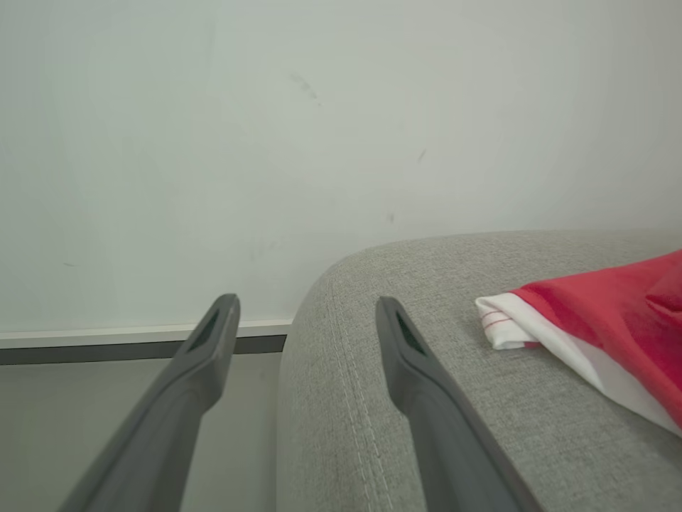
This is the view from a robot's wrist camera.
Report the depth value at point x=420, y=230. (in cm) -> Approx. 54.8cm
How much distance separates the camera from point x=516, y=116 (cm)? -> Approx. 48.8cm
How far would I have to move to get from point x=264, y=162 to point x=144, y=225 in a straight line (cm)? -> Approx. 19.4cm
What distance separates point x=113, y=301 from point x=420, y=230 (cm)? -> Approx. 49.8cm
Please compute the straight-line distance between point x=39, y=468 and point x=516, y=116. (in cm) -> Approx. 78.5cm
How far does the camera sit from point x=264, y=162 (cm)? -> Approx. 46.0cm
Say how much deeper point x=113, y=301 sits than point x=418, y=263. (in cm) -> Approx. 27.4cm
